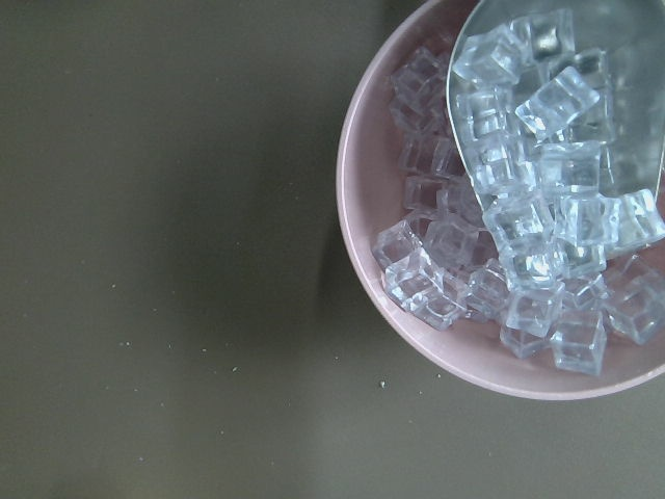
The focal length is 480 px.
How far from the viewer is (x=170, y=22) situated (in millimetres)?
317

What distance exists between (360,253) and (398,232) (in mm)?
45

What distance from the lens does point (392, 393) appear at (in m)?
0.319

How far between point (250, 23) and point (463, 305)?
0.739 feet

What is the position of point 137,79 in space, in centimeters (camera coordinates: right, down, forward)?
(-13.0, -11.2, 31.8)

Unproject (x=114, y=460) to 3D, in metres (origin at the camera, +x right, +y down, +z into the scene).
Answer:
(-0.148, 0.143, 0.324)

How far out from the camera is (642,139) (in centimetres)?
22.6

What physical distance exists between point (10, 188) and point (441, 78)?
28.6 cm

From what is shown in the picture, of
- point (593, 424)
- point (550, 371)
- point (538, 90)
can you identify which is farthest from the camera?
point (593, 424)

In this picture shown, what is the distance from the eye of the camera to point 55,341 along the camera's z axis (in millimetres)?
323

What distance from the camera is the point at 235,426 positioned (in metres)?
0.322

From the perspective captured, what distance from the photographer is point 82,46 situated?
319 mm

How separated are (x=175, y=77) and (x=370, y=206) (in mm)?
160

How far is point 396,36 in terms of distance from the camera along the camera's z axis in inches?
8.51

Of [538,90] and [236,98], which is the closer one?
[538,90]

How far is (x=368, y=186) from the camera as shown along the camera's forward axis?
10.62 inches

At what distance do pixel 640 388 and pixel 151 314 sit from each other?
0.328m

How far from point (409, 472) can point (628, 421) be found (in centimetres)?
14.8

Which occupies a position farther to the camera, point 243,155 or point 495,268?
point 243,155

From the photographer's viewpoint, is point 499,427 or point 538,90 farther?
point 499,427

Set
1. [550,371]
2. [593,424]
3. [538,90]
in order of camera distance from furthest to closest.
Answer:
[593,424] > [550,371] > [538,90]

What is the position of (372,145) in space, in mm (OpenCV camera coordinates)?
(21, -57, 265)

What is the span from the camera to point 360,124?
0.231 m
